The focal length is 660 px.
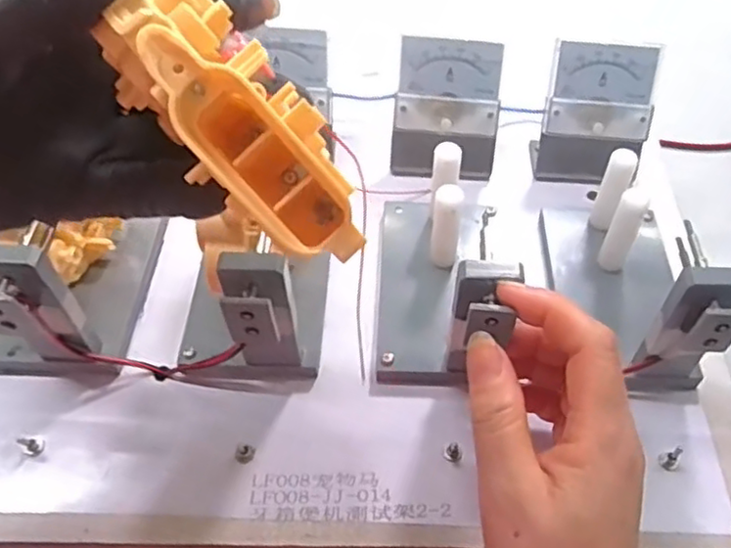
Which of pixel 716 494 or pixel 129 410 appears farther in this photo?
pixel 129 410

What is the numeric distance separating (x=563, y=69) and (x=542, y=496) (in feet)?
0.868

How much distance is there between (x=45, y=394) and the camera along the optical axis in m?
0.332

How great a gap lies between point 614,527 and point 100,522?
217 millimetres

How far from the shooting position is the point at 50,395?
332 millimetres

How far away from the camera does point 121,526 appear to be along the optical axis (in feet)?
0.959

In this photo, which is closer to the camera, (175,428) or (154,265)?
(175,428)

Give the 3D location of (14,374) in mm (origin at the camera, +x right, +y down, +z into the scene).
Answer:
(-173, 51, 340)

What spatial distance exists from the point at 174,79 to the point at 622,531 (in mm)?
208

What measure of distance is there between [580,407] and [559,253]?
169mm

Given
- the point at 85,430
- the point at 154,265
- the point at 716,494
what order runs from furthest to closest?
the point at 154,265 → the point at 85,430 → the point at 716,494

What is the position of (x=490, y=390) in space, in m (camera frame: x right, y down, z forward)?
(0.049, 0.046, 0.251)

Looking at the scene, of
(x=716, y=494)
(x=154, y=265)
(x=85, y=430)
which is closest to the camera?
(x=716, y=494)

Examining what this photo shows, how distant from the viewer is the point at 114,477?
0.305 metres

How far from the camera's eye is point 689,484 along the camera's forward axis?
296mm

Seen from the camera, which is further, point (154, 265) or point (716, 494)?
point (154, 265)

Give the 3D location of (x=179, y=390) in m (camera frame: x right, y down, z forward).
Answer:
(-0.092, 0.059, 0.334)

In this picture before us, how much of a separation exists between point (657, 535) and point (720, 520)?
1.21 inches

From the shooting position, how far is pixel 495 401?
9.78 inches

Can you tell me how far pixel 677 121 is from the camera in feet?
1.904

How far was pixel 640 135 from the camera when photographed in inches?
15.75

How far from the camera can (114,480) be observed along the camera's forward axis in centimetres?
30.4

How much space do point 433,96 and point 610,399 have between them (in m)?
0.233
